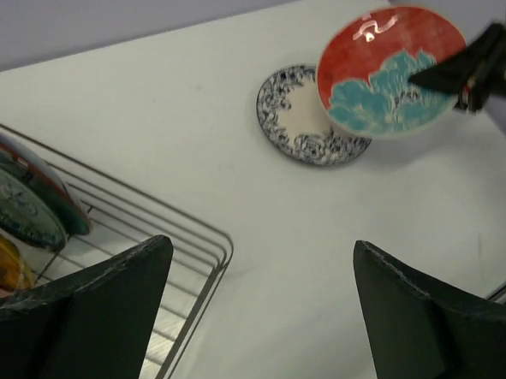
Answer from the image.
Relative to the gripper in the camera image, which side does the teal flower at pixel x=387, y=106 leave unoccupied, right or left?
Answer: Left
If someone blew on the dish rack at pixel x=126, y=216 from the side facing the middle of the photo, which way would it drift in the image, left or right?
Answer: Left
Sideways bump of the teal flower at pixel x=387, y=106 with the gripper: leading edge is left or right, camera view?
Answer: Right
